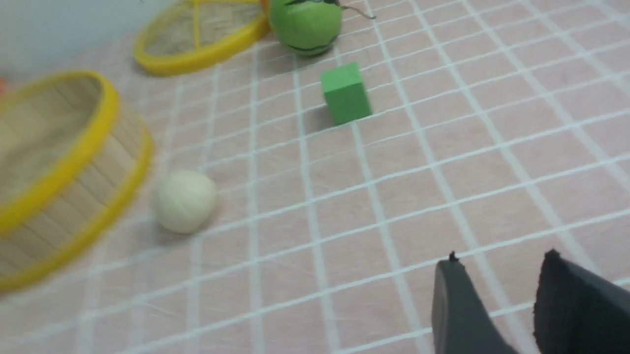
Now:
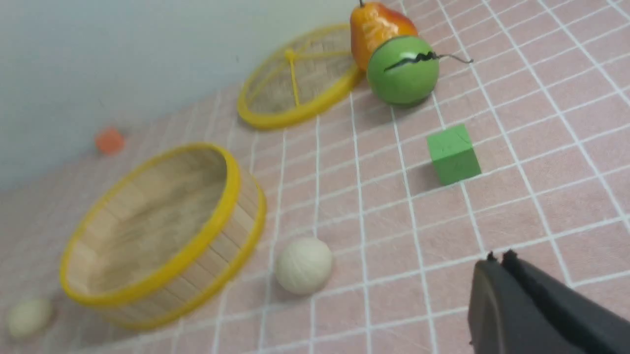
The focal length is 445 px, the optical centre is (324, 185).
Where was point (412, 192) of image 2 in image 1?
[305, 132]
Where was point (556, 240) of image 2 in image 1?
[439, 166]
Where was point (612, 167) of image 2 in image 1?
[492, 106]
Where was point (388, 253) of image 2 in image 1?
[276, 188]
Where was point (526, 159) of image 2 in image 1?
[416, 101]
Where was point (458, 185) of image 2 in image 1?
[350, 124]
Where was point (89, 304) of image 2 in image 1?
out of view
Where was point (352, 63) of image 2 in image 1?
[259, 12]
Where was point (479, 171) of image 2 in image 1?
[371, 112]
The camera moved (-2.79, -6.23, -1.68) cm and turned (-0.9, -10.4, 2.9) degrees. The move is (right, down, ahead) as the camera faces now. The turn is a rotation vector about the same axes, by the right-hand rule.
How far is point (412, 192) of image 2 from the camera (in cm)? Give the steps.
Same point in image 1: (305, 132)
Lens distortion: small
Corrected for the turn = (305, 132) rotated by (0.9, 10.4, -2.9) degrees = (383, 123)
Shift in y = 123 - 192 = -69 px
Pixels from centre = 123 - 185 = -62 px
Depth = (focal length * move down - pixels from centre * move ahead) / shift = (445 * (-6.23) - (-62) * (-1.68)) / (-69) = (-2772.35 - 104.16) / (-69) = -2876.51 / (-69) = 41.7 cm
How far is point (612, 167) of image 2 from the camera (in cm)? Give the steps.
Same point in image 1: (492, 106)
Lens distortion: small
Corrected for the turn = (492, 106) rotated by (0.9, 10.4, -2.9) degrees = (588, 80)
Shift in y = 80 - 167 = -87 px
Pixels from centre = 80 - 185 = -105 px
Depth = (focal length * move down - pixels from centre * move ahead) / shift = (445 * (-6.23) - (-105) * (-1.68)) / (-87) = (-2772.35 - 176.4) / (-87) = -2948.75 / (-87) = 33.9 cm
